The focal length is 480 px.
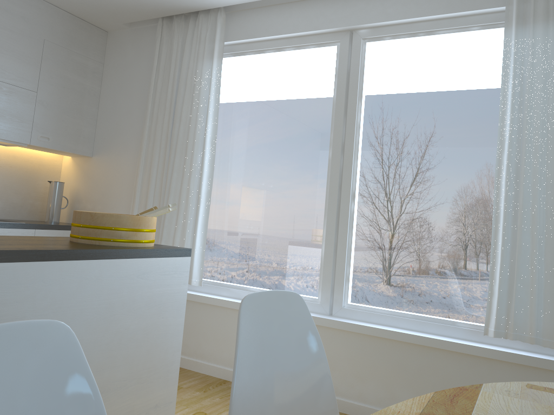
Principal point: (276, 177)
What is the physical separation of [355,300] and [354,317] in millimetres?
105

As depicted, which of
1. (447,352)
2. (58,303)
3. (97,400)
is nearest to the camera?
(97,400)

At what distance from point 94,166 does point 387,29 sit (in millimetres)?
2703

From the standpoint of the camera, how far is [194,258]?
346cm

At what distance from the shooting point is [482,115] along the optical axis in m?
2.84

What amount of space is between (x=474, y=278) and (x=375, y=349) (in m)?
0.72

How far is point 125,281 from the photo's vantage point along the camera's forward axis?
6.43 feet

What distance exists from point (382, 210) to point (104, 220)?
1.72 m

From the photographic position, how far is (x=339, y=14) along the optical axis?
3264mm

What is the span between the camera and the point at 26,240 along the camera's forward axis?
1.95m

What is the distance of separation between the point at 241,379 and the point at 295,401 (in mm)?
236

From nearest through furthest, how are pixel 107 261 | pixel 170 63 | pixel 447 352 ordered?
pixel 107 261 < pixel 447 352 < pixel 170 63

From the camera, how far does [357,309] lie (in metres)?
3.02

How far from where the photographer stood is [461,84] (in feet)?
9.56

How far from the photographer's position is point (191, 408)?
9.09 ft

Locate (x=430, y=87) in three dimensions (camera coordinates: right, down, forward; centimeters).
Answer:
(96, -56, 300)

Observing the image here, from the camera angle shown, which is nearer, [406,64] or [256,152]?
[406,64]

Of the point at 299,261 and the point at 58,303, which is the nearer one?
the point at 58,303

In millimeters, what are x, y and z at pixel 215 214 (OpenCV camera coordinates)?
(-473, 282, 3656)

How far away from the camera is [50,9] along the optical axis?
12.6 ft

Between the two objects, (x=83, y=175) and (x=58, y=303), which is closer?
(x=58, y=303)

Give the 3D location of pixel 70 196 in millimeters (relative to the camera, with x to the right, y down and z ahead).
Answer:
(-1859, 177, 4312)

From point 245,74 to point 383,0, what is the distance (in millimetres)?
1154
